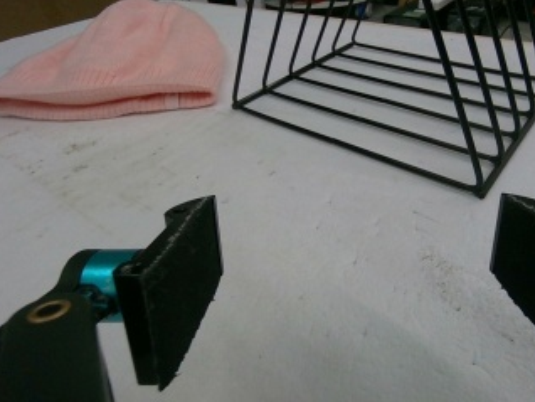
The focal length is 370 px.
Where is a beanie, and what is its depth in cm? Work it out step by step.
Location: (113, 63)
Edge pixels: (8, 71), (222, 46)
Apparent size = sqrt((222 - 8)^2 + (71 - 46)^2) = 215 px
Actual size ≈ 18.5 cm
Depth = focal length * actual size / apparent size = 370 * 18.5 / 215 = 31.8 cm
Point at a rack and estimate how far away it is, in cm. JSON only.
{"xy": [399, 91], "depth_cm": 28.1}
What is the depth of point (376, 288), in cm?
14.8
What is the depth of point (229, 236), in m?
0.177
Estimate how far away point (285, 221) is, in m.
0.182
